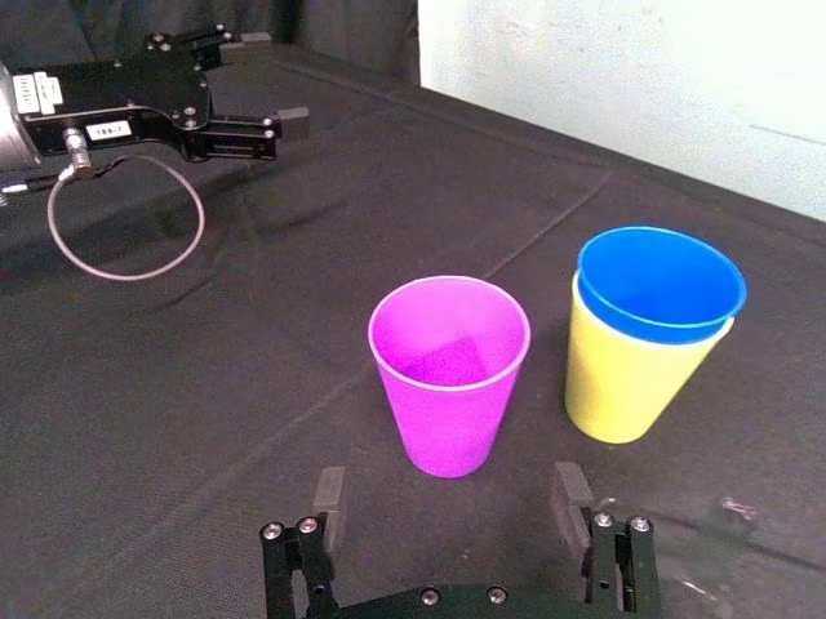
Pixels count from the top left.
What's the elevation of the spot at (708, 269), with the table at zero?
It's 3.4 in up.
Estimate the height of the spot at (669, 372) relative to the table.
It's 2.6 in up.
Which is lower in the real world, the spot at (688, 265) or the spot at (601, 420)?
The spot at (601, 420) is lower.
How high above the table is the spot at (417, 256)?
Its height is 0.0 in.
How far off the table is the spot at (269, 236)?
It's 0.0 in up.
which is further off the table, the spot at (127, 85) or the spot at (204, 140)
The spot at (127, 85) is higher.
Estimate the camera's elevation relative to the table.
The camera is at 8.9 in.
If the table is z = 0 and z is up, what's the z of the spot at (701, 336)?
Its height is 3.4 in.
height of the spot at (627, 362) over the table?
It's 2.7 in up.
